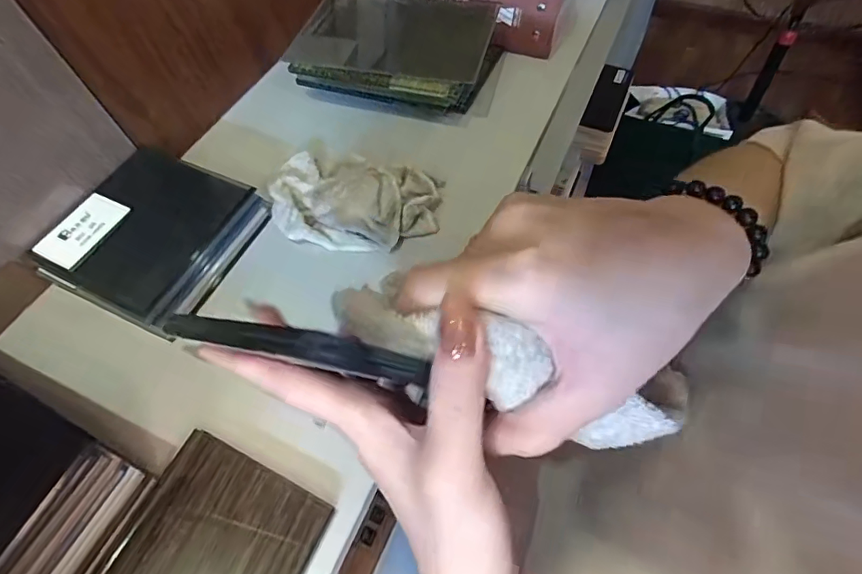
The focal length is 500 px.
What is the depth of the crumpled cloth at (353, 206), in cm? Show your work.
Edge pixels: (266, 187), (440, 205)
Real size ≈ 13.7 cm
Size in pixels = √((440 - 266)² + (205 - 187)²) = 175 px
Depth = focal length · real size / size in pixels = 500 · 13.7 / 175 = 39.1 cm
